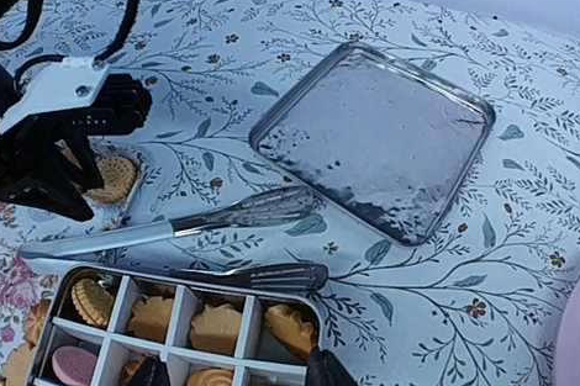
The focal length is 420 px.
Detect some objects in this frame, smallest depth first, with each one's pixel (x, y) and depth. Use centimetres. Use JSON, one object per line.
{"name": "brown cookie", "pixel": [285, 323], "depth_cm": 24.5}
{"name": "brown cookie", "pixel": [94, 303], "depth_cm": 26.6}
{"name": "brown cookie", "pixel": [216, 329], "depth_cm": 26.8}
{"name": "brown cookie", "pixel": [151, 317], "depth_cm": 27.6}
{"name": "brown cookie", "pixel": [35, 322], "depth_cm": 29.4}
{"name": "metal spatula", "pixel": [277, 206], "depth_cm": 34.5}
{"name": "metal baking tray", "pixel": [393, 143], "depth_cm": 36.2}

